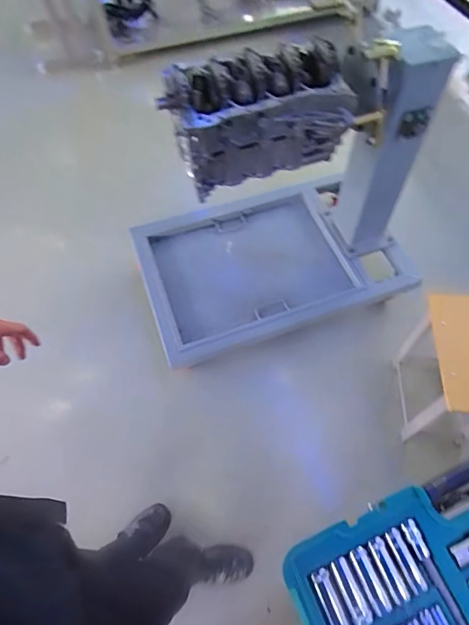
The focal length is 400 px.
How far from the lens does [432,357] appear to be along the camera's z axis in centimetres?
132.2

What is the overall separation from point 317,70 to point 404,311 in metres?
0.831

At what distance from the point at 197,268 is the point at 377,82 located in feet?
2.861

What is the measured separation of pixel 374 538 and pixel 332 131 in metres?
0.902

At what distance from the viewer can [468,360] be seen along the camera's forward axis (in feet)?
3.312

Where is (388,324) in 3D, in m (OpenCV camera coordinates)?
(0.548, 0.041, 1.388)

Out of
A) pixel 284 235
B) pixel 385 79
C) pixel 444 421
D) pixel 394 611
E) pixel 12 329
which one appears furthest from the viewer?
pixel 284 235

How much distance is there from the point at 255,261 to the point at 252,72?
2.518 feet

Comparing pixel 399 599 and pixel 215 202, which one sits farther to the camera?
pixel 215 202

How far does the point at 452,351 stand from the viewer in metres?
1.031

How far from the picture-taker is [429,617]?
0.413m

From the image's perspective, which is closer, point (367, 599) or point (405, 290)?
point (367, 599)

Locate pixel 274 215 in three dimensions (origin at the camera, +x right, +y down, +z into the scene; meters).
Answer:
(0.162, -0.385, 1.590)

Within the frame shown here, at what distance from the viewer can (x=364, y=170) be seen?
1435 mm

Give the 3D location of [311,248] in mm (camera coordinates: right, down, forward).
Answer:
(302, -253, 1556)

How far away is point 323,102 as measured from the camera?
92.0 centimetres

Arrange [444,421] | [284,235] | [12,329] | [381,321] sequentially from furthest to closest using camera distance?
[284,235] > [381,321] > [444,421] > [12,329]

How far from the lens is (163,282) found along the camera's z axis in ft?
4.770

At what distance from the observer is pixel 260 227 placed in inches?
62.64

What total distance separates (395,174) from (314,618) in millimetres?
1276

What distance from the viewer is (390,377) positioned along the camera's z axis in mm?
1382

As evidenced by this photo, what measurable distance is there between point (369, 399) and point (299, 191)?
82.4 cm

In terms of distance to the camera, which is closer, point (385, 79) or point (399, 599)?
point (399, 599)
